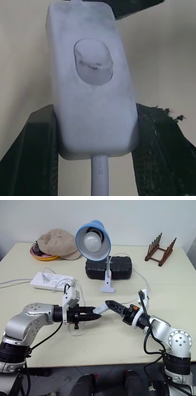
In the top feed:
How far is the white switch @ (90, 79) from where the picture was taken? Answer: about 0.087 meters
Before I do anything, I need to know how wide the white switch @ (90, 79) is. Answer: about 0.013 meters
